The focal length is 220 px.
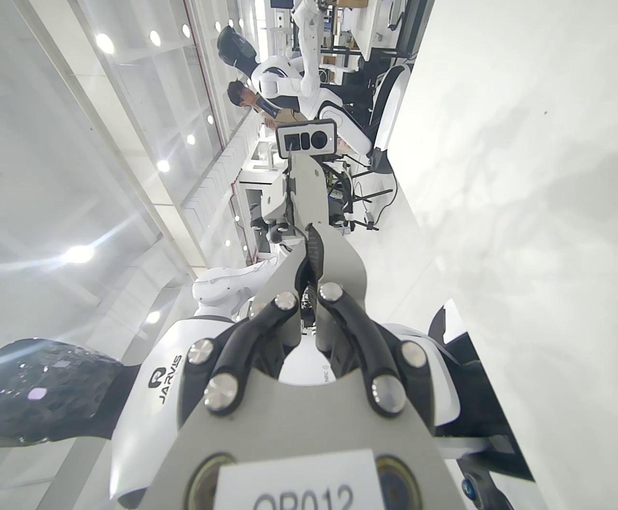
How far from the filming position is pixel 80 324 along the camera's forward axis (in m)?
2.942

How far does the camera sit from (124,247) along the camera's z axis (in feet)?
11.261

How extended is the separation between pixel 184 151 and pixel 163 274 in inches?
93.41

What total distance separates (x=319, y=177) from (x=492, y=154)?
0.201 m

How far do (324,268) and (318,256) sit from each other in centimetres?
1.0

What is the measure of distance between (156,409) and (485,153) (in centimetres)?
59.1

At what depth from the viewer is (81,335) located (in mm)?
2909

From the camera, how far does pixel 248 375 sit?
62 mm

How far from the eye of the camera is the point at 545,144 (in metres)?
0.176

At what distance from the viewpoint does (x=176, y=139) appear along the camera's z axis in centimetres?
386.3

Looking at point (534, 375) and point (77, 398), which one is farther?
point (77, 398)

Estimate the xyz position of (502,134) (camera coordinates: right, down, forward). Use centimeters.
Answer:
(18.3, -10.7, 21.7)

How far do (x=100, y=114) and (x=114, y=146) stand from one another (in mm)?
397

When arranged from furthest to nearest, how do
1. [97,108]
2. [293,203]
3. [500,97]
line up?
[97,108] > [500,97] > [293,203]

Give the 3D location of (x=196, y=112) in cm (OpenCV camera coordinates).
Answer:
(-246.2, -253.1, 423.5)

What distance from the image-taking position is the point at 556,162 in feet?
0.549

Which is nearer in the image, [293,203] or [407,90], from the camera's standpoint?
[293,203]

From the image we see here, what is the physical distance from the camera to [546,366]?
167 millimetres

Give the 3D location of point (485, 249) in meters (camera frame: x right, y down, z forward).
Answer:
(0.178, 0.010, 0.233)

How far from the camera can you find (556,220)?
0.545ft

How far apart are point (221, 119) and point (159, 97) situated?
1.332 metres

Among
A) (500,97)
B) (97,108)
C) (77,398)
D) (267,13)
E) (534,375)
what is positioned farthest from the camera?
(267,13)

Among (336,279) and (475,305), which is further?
(475,305)
